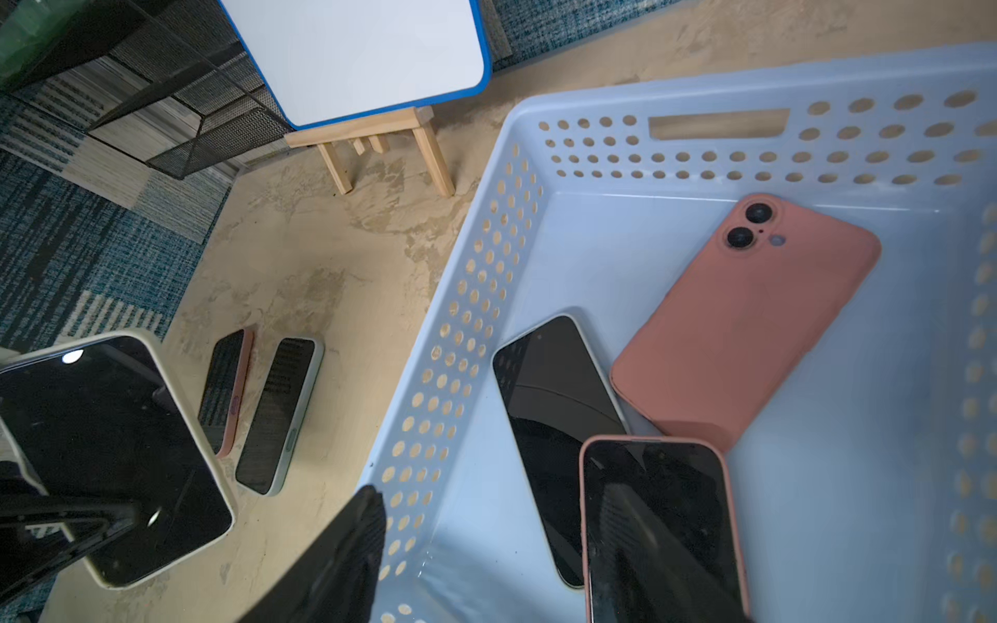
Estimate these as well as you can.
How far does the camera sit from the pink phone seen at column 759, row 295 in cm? It's 20.6 centimetres away.
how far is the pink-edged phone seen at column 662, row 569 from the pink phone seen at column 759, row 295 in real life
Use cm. They're about 19.5 centimetres apart.
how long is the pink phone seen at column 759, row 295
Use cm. close to 15.0 centimetres
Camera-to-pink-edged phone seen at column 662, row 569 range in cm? Around 6.6 centimetres.
